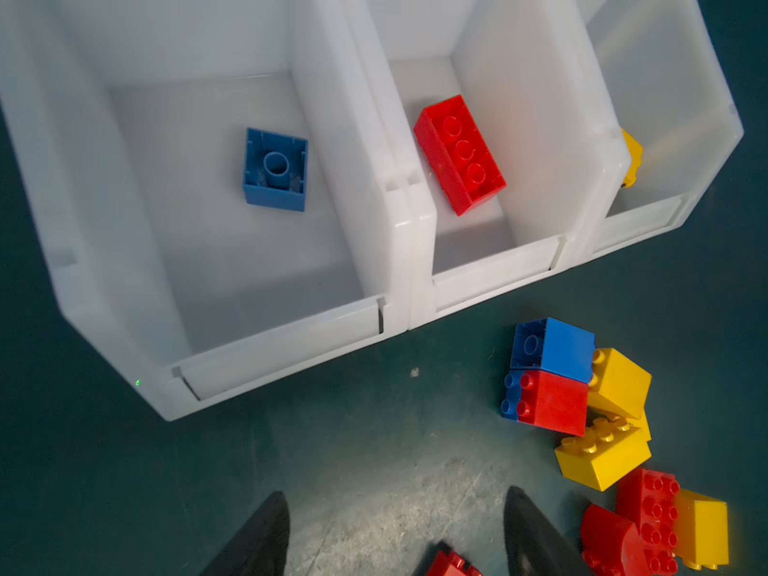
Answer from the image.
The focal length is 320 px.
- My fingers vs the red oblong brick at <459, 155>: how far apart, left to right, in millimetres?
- 44mm to the right, more or less.
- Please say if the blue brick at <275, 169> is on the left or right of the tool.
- It's left for the blue brick at <275, 169>.
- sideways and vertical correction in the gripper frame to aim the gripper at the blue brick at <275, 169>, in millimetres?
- Move 67mm to the left and 69mm up.
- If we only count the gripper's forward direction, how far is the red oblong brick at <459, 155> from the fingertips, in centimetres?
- 16.4cm ahead.
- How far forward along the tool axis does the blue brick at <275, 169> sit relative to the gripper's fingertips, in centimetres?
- Approximately 13.9cm.
